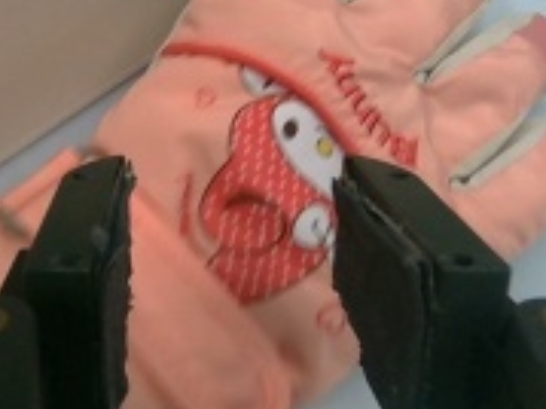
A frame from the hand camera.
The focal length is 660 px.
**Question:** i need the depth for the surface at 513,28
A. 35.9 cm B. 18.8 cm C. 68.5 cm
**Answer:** B.

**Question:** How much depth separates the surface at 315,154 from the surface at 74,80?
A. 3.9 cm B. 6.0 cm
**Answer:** A.

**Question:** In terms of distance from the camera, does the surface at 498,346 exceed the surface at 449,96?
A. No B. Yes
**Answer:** A.

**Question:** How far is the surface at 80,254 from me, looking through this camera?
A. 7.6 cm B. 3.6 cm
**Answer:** A.

